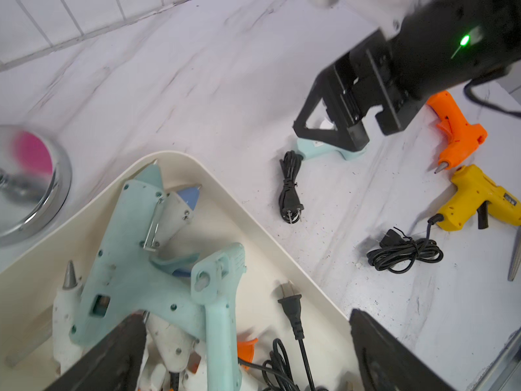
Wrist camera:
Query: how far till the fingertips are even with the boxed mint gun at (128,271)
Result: ~8.3 cm.
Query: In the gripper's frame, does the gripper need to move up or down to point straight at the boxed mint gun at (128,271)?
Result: Down.
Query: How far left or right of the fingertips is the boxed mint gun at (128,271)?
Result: 10.1 cm left.
